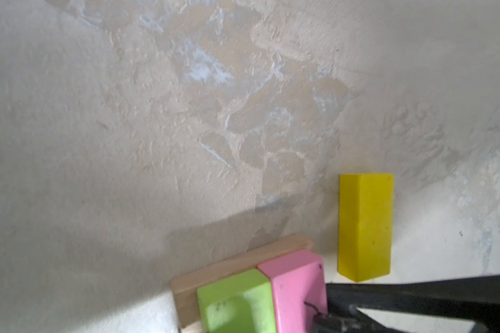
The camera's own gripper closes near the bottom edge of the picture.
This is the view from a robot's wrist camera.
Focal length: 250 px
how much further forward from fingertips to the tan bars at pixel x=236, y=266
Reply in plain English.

In the gripper's forward direction, the gap from the tips to the tan bars at pixel x=236, y=266 measures 2.8 centimeters.

